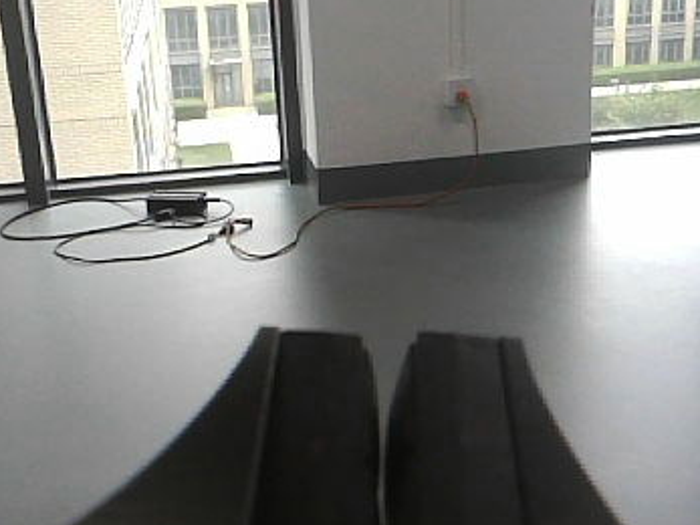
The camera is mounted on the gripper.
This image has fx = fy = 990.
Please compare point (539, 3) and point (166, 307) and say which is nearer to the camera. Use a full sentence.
In this photo, of point (539, 3) and point (166, 307), the one closer to the camera is point (166, 307).
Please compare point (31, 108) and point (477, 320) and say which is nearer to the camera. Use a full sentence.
In this photo, of point (31, 108) and point (477, 320), the one closer to the camera is point (477, 320).
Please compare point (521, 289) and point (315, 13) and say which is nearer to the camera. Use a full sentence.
In this photo, of point (521, 289) and point (315, 13), the one closer to the camera is point (521, 289).
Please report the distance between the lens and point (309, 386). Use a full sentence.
Along the camera's viewing axis, point (309, 386) is 0.10 metres out.
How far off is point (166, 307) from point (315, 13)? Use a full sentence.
A straight line from point (315, 13) to point (166, 307) would be 0.99 metres long.
